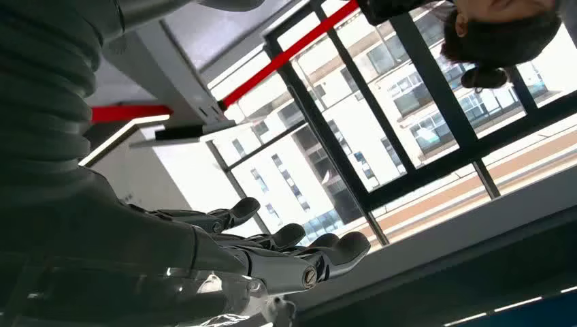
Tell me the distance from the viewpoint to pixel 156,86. It's about 1.25 m away.
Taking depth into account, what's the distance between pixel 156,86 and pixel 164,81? My estimate is 0.04 m.
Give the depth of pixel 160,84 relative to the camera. Approximately 1.24 m.
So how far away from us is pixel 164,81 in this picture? Roughly 1.23 m from the viewpoint.
